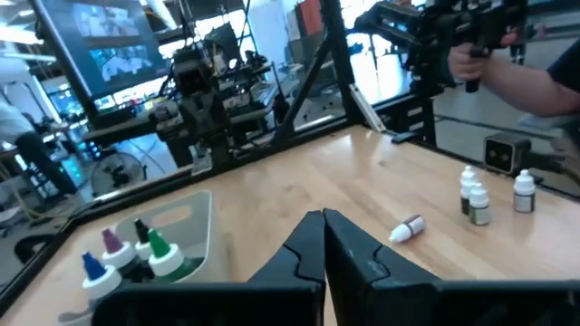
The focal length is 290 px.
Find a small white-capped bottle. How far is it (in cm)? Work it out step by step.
Location: (480, 214)
Opposite edges: (480, 183), (480, 225)
Size in pixels = 225 - 183 = 42 px
Actual size ≈ 4.7 cm
Depth = focal length * actual size / size in pixels = 290 * 4.7 / 42 = 32.5 cm
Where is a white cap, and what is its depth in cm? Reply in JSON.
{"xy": [100, 286], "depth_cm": 25.1}
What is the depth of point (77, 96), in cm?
107.6
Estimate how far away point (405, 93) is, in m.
0.860
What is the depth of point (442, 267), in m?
0.288
